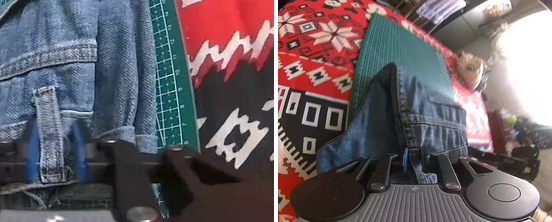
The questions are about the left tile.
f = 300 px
How much depth separates the point at column 222, row 149 from the point at column 161, row 34?
[A] 4.8 cm
[B] 3.1 cm
[B] 3.1 cm
Estimate how far from the lens the point at column 267, row 201 is.
[A] 6.7 cm
[B] 10.8 cm
[C] 17.4 cm
[D] 4.1 cm
[A] 6.7 cm
What's the depth to the point at column 247, row 147?
[A] 29.6 cm
[B] 7.2 cm
[C] 14.6 cm
[C] 14.6 cm
ok so the point at column 76, row 66 and the point at column 244, row 92, which one is further away from the camera in this shot
[A] the point at column 76, row 66
[B] the point at column 244, row 92
[A] the point at column 76, row 66
In this picture, how far from the camera is the point at column 103, row 113?
[A] 17.6 cm
[B] 9.8 cm
[A] 17.6 cm
Give the 3D distance separating the point at column 247, row 147 and the point at column 76, row 66.
[A] 10.9 cm
[B] 3.3 cm
[C] 6.0 cm
[D] 19.9 cm
[A] 10.9 cm
